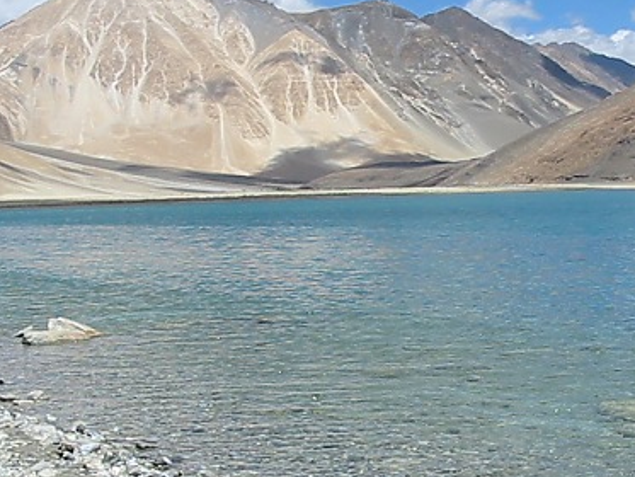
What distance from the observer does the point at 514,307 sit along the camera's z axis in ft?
90.8

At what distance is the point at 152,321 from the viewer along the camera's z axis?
27.1 m

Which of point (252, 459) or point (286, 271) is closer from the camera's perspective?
point (252, 459)

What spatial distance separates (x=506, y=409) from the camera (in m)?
15.7

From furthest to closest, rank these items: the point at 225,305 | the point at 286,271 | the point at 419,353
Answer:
the point at 286,271 > the point at 225,305 > the point at 419,353

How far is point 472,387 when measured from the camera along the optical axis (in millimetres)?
17441

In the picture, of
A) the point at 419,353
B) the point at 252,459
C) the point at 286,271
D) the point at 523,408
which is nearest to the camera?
the point at 252,459

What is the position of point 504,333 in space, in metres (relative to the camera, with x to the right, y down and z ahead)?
(3.70, 1.87, 23.36)

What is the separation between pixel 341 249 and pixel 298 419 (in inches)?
1448

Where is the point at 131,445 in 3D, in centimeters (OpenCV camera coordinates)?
(-218, 243, 1396)

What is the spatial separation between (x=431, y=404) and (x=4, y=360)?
8.83m

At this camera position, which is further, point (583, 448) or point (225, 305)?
point (225, 305)

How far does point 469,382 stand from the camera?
17865 mm

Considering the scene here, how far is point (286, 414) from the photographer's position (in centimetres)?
1569

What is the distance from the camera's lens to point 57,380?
18.8 metres

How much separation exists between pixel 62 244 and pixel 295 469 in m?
50.2

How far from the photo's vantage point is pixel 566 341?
2201 cm

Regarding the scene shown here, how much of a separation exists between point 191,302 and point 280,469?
18439 millimetres

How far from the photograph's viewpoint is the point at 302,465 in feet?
42.2

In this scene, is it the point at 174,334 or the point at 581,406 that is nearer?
the point at 581,406

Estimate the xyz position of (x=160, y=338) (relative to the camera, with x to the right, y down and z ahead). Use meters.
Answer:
(-3.15, 2.01, 24.04)

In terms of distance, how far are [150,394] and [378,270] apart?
2276 cm

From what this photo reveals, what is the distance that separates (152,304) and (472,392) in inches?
604
